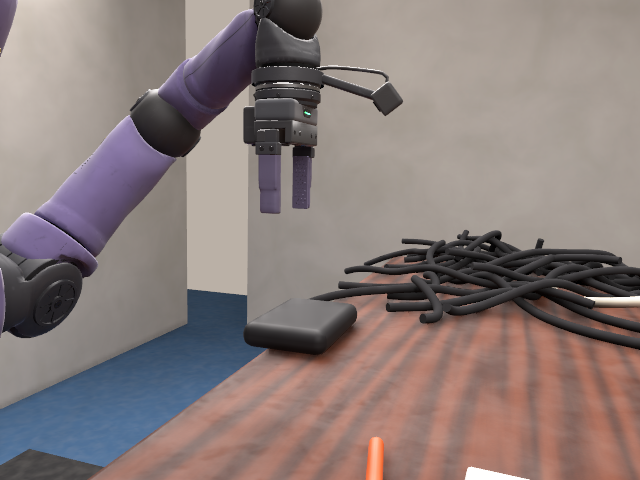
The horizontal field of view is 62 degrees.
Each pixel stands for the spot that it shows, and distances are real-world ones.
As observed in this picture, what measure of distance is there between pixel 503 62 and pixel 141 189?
247.3cm

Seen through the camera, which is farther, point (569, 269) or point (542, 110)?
point (542, 110)

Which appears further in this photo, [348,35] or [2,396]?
[348,35]

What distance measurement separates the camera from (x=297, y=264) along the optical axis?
3.126 meters

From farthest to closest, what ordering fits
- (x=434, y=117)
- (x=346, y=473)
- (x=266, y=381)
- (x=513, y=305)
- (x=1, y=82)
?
1. (x=434, y=117)
2. (x=1, y=82)
3. (x=513, y=305)
4. (x=266, y=381)
5. (x=346, y=473)

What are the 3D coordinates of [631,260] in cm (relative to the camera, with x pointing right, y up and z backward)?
(150.8, -9.9, -255.5)

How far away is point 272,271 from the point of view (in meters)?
3.184

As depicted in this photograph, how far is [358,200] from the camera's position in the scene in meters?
2.963

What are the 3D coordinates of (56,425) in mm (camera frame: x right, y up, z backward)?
(-1037, -730, -2077)

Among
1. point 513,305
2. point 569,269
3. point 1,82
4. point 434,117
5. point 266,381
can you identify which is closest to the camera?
point 266,381

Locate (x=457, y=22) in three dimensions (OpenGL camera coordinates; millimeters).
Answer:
(702, 1110, -2693)

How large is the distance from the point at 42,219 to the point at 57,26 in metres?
2.223

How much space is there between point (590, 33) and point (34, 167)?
8.595ft

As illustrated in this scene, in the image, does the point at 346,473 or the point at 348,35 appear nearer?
the point at 346,473

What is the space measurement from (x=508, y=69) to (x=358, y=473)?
2616 millimetres

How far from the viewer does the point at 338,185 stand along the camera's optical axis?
9.814ft

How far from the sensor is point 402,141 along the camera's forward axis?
9.345 ft

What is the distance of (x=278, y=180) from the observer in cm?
47.9

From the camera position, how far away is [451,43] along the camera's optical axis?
271.4 centimetres

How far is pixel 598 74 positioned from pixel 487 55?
1.719 ft

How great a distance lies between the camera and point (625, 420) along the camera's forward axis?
0.524 meters

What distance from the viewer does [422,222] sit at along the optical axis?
2.861 metres

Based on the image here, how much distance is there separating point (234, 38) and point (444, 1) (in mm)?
2519
